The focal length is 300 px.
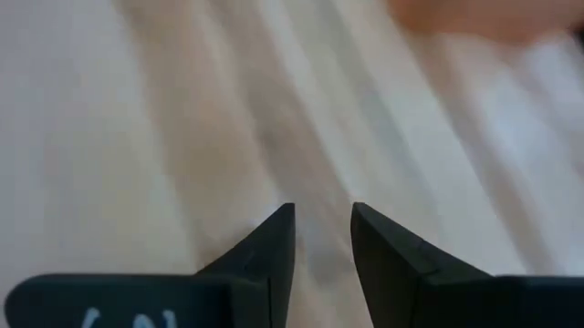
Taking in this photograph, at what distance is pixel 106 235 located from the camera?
11.2 centimetres

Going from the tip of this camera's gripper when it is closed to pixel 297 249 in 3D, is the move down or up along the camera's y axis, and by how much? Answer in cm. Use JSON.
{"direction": "down", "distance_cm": 1.9}

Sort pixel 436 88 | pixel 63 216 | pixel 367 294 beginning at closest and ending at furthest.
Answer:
pixel 367 294 < pixel 63 216 < pixel 436 88

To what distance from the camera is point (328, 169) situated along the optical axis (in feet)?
0.500

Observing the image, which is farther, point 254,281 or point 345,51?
point 345,51

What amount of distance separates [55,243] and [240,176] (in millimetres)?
72

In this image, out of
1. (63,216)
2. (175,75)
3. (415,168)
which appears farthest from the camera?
(415,168)

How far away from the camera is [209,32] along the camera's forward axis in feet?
0.512

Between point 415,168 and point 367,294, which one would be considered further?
point 415,168

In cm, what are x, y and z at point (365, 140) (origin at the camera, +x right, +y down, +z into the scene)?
(3.9, -1.4, 16.6)

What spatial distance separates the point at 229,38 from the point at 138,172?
0.280 feet

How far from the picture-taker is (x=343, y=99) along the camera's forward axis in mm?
171

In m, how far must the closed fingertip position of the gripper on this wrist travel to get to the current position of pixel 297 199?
0.034

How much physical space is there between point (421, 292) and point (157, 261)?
97mm

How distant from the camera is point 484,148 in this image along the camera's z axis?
197mm

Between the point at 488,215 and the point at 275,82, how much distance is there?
14.9cm

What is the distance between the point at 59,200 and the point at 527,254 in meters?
0.244

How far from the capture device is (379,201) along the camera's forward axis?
0.513ft

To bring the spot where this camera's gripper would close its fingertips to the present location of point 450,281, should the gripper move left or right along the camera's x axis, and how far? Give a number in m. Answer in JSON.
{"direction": "right", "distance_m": 0.019}

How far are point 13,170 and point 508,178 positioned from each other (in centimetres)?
26.1

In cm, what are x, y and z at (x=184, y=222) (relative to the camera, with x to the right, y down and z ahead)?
(-4.6, 2.4, 12.2)

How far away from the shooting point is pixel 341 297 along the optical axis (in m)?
0.134

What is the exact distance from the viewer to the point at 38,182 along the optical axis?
0.362ft

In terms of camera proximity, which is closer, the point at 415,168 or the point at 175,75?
the point at 175,75

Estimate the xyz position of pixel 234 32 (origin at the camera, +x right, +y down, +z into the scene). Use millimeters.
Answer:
(-33, -73, 161)

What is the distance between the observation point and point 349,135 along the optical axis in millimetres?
164

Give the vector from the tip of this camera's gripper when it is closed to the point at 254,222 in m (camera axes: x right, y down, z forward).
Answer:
(-0.029, 0.007, 0.022)
